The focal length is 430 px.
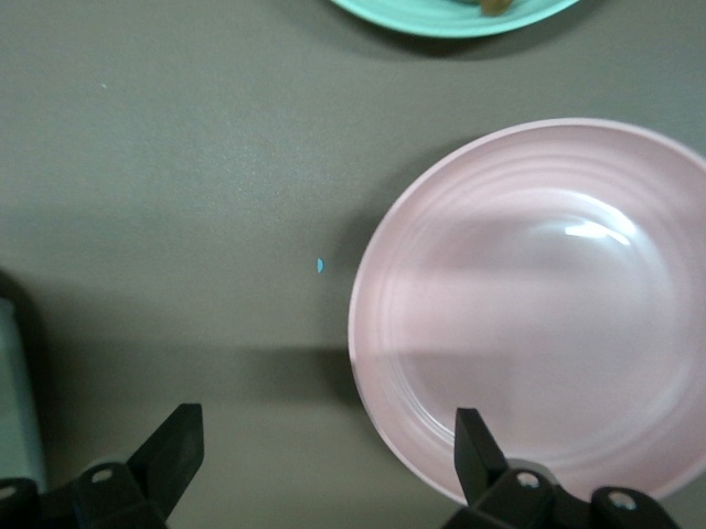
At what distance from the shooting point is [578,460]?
0.23 metres

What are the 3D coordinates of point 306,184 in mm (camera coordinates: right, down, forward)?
(-26, -44, 220)

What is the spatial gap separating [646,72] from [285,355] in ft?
0.76

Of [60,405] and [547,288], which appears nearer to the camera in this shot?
[547,288]

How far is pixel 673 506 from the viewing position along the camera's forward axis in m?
0.24

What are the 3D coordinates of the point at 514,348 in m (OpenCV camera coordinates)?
(0.084, 0.042, 0.228)

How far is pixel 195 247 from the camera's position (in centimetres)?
22.8

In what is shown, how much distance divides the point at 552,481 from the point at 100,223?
9.27 inches

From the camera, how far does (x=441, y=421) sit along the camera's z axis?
0.23 metres

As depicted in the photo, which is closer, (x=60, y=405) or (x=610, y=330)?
(x=610, y=330)

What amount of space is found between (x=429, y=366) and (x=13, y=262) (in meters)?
0.23

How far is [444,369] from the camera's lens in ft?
0.76

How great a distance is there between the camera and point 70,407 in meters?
0.24

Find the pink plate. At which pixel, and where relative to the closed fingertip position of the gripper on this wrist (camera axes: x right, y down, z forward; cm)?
[531,309], offset (10.2, -4.1, 6.0)

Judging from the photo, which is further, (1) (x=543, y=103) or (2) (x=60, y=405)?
(2) (x=60, y=405)

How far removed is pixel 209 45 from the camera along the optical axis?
0.693 feet

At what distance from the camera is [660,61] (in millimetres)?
204

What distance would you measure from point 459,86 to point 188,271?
169mm
